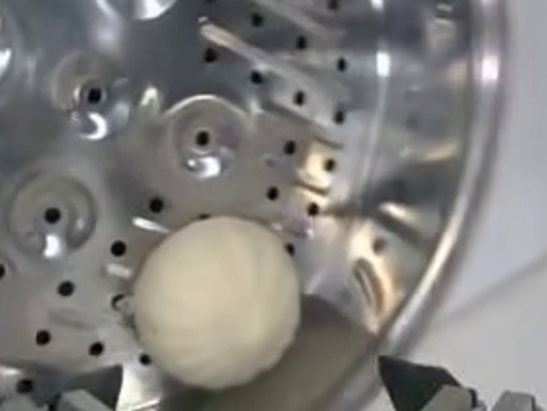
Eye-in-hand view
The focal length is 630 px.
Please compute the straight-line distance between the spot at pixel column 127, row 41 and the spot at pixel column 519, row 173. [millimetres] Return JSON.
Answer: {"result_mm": 439}
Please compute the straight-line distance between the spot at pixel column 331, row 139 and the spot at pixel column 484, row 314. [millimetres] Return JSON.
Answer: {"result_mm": 349}
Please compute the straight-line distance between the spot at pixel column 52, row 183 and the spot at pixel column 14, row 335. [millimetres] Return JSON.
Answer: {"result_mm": 66}
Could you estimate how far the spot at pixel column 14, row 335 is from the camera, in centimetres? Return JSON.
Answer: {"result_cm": 25.5}
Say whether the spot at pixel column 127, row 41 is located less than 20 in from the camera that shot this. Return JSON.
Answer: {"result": true}
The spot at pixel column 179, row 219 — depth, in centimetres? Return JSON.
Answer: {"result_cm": 28.2}
